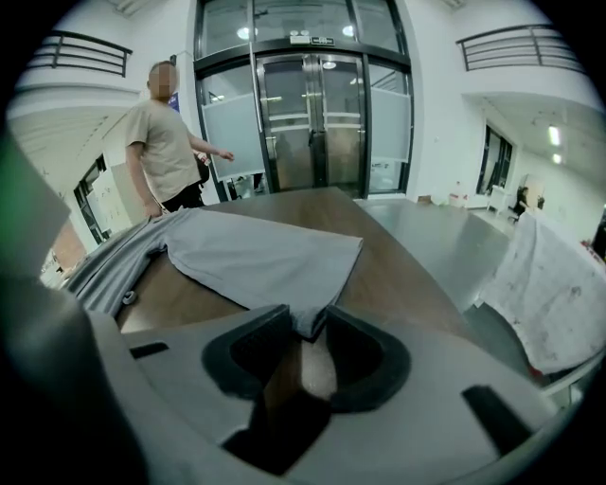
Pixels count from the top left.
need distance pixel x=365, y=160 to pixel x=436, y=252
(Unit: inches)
68.2 inches
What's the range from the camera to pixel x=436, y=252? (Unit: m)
1.205 meters
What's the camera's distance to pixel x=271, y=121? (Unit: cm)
172.8 centimeters
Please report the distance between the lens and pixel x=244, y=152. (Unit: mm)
1960 millimeters
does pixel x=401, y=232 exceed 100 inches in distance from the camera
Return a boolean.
false
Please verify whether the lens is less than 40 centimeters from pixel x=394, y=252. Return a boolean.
true
